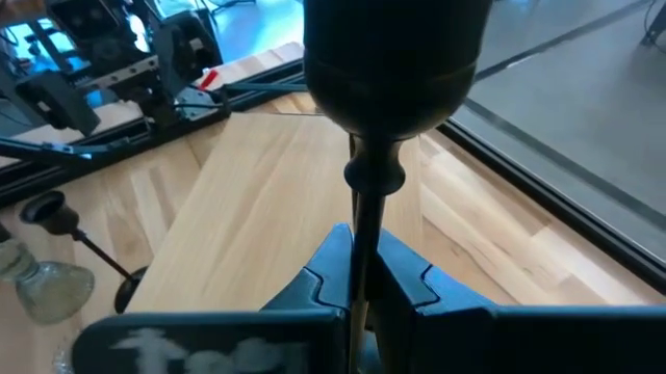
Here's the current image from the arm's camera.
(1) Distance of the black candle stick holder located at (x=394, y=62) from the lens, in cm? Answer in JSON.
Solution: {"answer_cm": 6.2}
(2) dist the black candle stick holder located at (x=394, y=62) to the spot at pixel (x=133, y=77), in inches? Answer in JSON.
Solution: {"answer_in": 15.1}
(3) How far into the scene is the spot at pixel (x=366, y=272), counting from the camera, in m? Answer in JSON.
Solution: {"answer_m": 0.089}
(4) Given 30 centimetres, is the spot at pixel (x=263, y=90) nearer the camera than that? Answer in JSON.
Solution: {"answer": false}
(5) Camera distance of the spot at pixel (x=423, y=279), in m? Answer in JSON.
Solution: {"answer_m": 0.069}
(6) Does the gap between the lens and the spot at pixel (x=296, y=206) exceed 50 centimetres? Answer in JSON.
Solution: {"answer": false}
